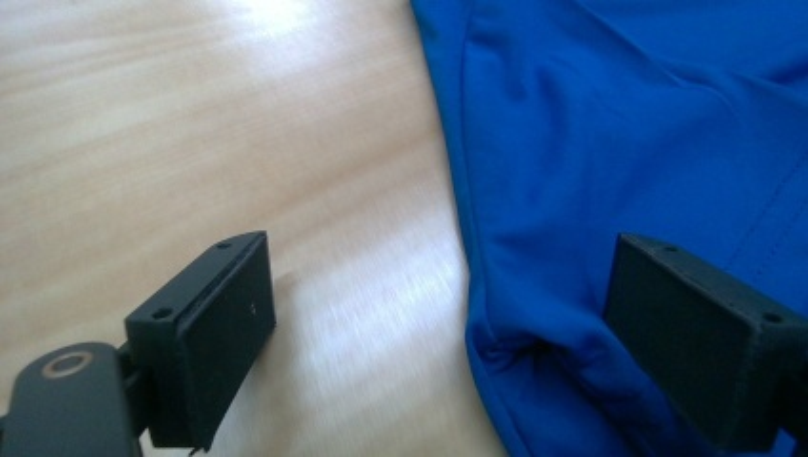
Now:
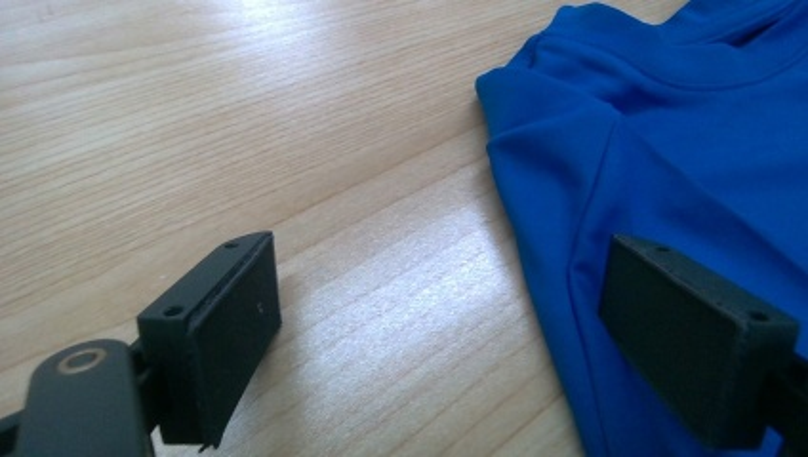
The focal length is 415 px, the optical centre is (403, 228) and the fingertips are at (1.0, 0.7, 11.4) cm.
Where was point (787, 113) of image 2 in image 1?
out of view
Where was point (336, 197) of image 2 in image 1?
[334, 187]
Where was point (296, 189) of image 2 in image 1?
[295, 179]
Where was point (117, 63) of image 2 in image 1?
[146, 43]
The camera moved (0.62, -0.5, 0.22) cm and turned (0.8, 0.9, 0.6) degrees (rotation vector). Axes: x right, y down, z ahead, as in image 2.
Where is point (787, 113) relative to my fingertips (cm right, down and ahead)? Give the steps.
Match in image 1: out of view, so can't triangulate
Depth ~ 12.7 cm
Right of the camera ~ 11.9 cm
Down from the camera ~ -3.6 cm
From the fingertips = (right, down, depth) - fingertips = (11.9, -3.6, 12.7) - (1.0, 0.7, 11.4) = (10.9, -4.3, 1.3) cm
Is that point where the fingertips would close? no
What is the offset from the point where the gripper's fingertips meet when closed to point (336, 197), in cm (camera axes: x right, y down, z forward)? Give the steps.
Match in image 1: (334, 187)
Lens distortion: small
With the camera's turn undone = (334, 187) rotated by (-0.8, -0.9, -0.6) degrees = (327, 193)
Parallax in x = 327 - 336 = -9 px, too small to triangulate
Depth ~ 12.0 cm
Right of the camera = (x - centre x) * depth / focal length = (336 - 403) * 12.0 / 415 = -1.9 cm
Down from the camera = (y - centre y) * depth / focal length = (197 - 228) * 12.0 / 415 = -0.9 cm
From the fingertips = (right, down, depth) - fingertips = (-1.9, -0.9, 12.0) - (1.0, 0.7, 11.4) = (-2.9, -1.6, 0.6) cm
Is that point where the fingertips would close? maybe
